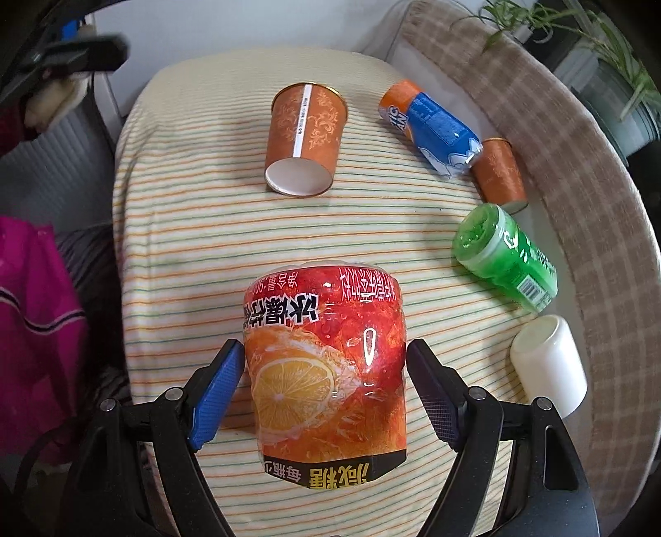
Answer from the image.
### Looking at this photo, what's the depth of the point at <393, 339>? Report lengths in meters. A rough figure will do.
~0.10 m

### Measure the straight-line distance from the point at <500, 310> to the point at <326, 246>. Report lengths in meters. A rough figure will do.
~0.19 m

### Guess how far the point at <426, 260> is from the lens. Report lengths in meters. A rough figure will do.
~0.21 m

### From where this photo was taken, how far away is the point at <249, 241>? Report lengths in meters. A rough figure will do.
~0.18 m

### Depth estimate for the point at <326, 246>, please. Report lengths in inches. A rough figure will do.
~8 in

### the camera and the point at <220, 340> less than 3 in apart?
no

